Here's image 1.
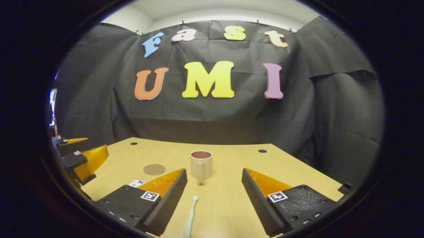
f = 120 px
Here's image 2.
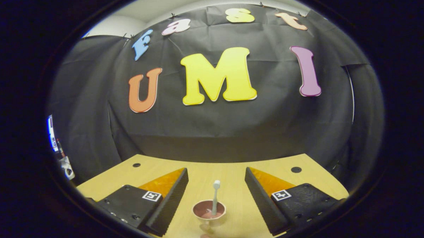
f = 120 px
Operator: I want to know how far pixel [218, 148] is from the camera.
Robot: The distance between the camera and pixel [218, 148] comes out to 0.520 m.
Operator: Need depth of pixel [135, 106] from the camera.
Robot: The z-distance from the camera to pixel [135, 106] is 0.594 m.
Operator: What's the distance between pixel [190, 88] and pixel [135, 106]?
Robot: The actual distance between pixel [190, 88] and pixel [135, 106] is close to 0.397 m.
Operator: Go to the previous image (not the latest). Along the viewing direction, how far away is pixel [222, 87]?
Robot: Pixel [222, 87] sits 0.712 m from the camera.
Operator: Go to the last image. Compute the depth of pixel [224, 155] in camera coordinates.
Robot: Pixel [224, 155] has a depth from the camera of 0.526 m.
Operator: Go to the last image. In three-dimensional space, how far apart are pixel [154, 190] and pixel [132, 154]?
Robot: As the crow flies, pixel [154, 190] to pixel [132, 154] is 0.814 m.
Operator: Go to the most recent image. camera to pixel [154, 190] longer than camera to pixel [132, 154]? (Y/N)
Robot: N
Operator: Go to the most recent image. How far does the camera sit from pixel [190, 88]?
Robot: Seen from the camera, pixel [190, 88] lies at a depth of 0.520 m.
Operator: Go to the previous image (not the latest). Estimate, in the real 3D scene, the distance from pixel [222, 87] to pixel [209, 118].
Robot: distance from pixel [222, 87] to pixel [209, 118] is roughly 0.247 m
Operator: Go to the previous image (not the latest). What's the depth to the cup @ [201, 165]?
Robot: The depth of the cup @ [201, 165] is 0.310 m.
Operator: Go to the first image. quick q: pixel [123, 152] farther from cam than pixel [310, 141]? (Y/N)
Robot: N
